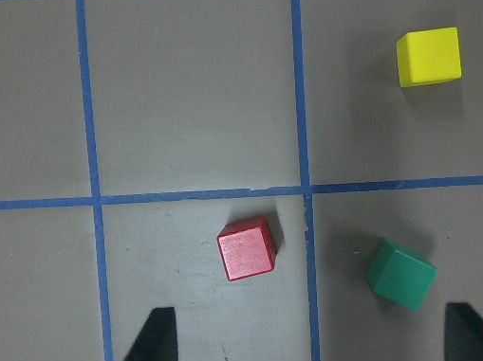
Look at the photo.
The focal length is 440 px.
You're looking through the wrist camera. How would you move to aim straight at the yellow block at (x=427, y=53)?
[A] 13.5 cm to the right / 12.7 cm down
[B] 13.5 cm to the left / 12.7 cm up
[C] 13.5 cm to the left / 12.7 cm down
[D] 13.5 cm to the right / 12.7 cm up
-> D
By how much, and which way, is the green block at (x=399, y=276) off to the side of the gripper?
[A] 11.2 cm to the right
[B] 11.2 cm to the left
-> A
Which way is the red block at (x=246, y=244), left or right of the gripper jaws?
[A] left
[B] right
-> A
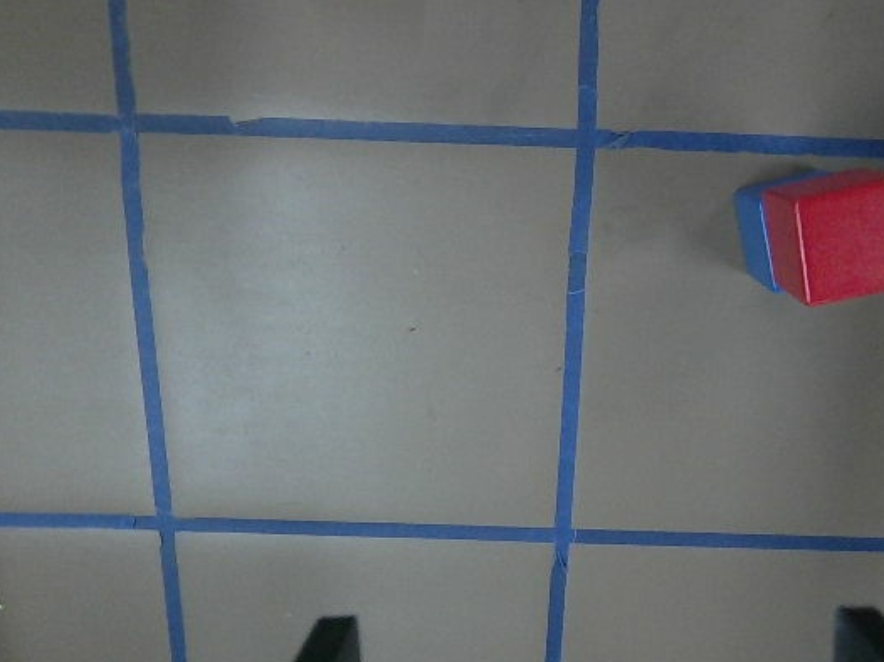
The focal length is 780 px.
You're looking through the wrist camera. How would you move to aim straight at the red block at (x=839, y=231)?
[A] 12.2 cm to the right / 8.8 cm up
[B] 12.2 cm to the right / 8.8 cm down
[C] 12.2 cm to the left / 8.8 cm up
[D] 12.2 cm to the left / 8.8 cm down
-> A
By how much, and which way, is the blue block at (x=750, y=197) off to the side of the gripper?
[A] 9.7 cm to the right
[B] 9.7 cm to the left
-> A
